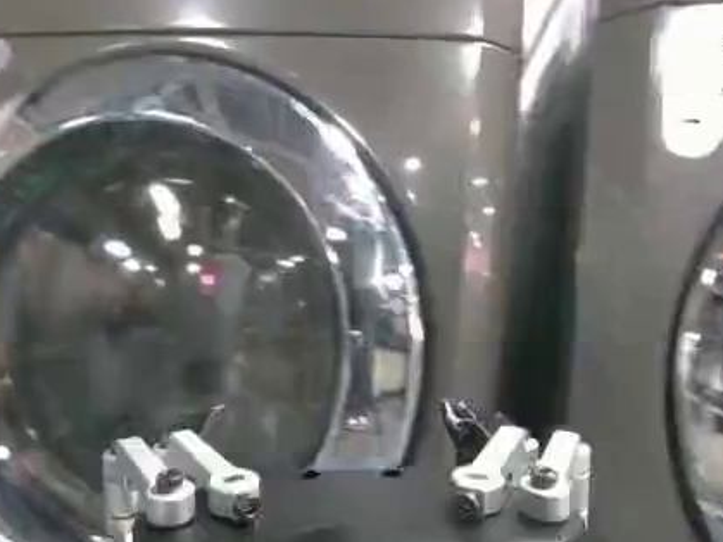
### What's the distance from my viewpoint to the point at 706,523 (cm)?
48.5

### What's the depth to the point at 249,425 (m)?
0.535

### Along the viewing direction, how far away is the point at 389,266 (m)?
0.500

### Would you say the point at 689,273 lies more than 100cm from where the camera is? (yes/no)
No

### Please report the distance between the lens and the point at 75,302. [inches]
22.3

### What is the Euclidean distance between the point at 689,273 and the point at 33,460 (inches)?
25.9

